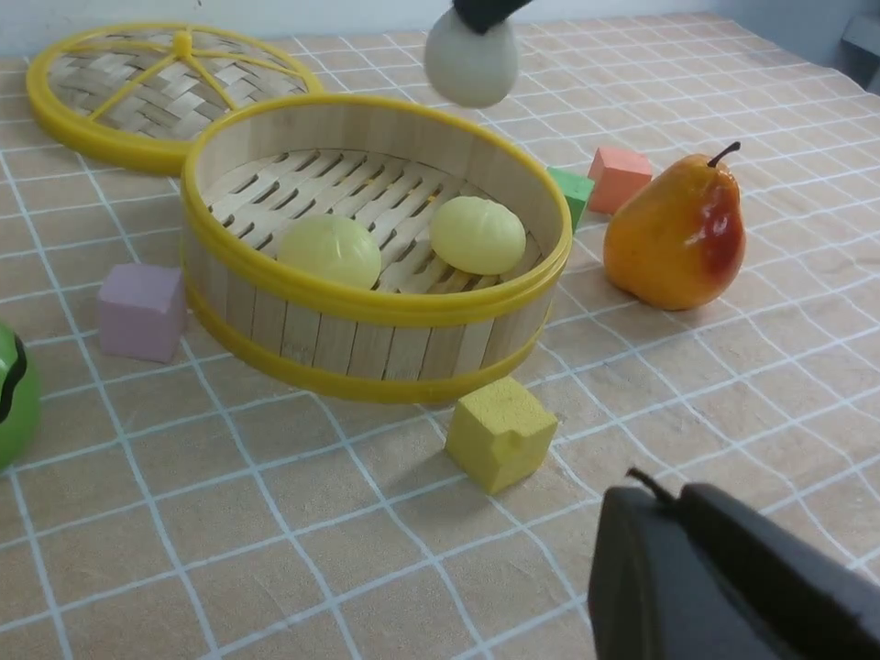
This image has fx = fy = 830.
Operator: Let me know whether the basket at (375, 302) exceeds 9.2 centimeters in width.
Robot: Yes
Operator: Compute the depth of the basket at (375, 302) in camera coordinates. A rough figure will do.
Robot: 0.39 meters
